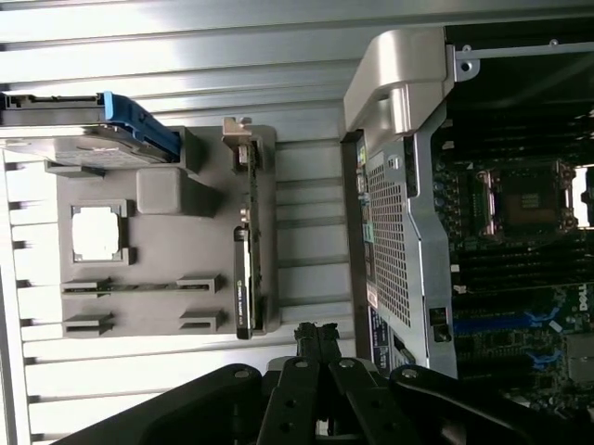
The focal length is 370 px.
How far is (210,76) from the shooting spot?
369 mm

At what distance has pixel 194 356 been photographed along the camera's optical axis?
37.5 cm

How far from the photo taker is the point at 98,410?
14.79 inches

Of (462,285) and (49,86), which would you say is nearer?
(462,285)

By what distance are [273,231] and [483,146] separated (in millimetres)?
220

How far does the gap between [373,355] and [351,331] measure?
1.24 inches

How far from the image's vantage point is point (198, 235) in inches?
14.38

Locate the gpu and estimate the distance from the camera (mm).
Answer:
(246, 273), 291 mm

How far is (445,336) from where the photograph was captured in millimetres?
200

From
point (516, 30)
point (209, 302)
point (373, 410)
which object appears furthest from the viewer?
point (209, 302)

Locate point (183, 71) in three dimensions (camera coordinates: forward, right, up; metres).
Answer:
(0.369, -0.115, 0.158)

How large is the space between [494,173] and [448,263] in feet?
0.633

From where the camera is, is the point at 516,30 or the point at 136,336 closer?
the point at 516,30

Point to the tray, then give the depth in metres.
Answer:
(167, 269), 0.365 metres

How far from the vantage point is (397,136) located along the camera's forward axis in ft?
0.740

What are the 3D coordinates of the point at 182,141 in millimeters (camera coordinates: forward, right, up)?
(325, -101, 76)

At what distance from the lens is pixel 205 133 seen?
14.31 inches

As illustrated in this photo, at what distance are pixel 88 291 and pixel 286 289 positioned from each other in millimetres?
188

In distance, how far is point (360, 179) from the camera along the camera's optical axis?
34.1cm
